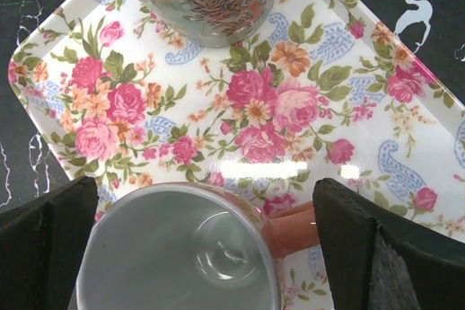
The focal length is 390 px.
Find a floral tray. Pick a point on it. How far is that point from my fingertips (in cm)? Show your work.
Where the fingertips would meet: at (202, 186), depth ≈ 14.9 cm
Floral tray: at (276, 112), depth ≈ 24.6 cm
Forward = object depth - fingertip depth = 24.6 - 14.9 = 9.7 cm
Right of the fingertips ≈ 4.2 cm
Down from the fingertips ≈ -3.5 cm
Total distance = sqrt(forward^2 + right^2 + down^2) = sqrt(9.7^2 + 4.2^2 + (-3.5)^2) = 11.1 cm
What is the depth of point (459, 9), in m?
0.230
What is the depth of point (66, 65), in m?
0.288
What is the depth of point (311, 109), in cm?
24.1
